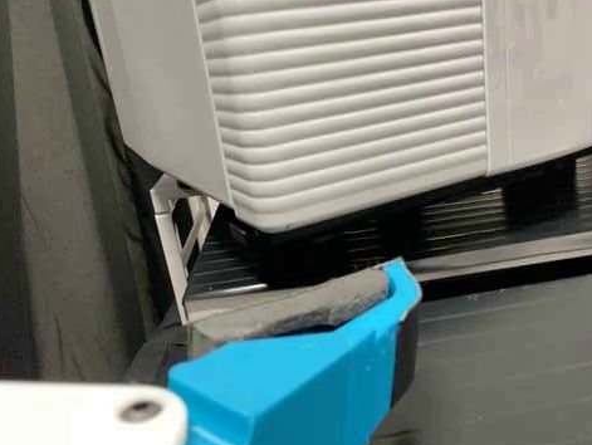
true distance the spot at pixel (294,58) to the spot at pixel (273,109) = 3 cm
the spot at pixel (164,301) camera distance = 102 cm
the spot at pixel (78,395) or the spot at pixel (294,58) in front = the spot at pixel (78,395)
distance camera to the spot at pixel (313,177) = 31 cm
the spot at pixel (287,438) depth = 9 cm
